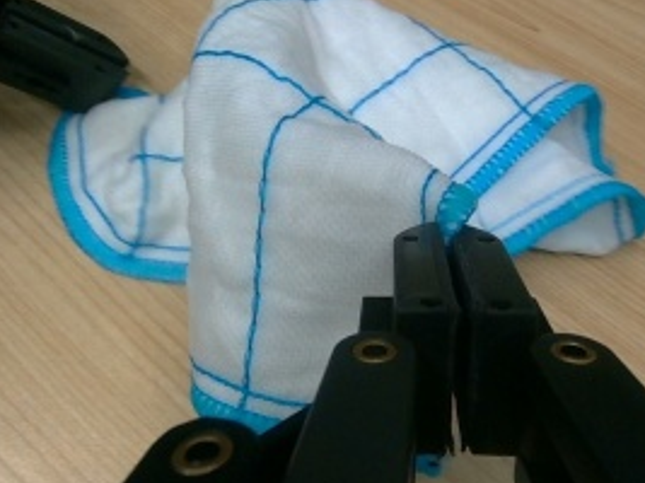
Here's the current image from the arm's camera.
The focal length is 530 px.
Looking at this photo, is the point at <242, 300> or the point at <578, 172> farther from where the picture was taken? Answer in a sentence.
In this photo, of the point at <242, 300> and the point at <578, 172>, the more distant one is the point at <578, 172>.
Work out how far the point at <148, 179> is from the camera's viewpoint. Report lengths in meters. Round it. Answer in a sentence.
The distance between the lens and the point at <148, 179> is 0.19 meters.
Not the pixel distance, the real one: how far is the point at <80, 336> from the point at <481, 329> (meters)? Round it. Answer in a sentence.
The point at <80, 336> and the point at <481, 329> are 0.14 meters apart.
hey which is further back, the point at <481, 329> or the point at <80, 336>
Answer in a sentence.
Of the point at <481, 329> and the point at <80, 336>, the camera is farther from the point at <80, 336>.
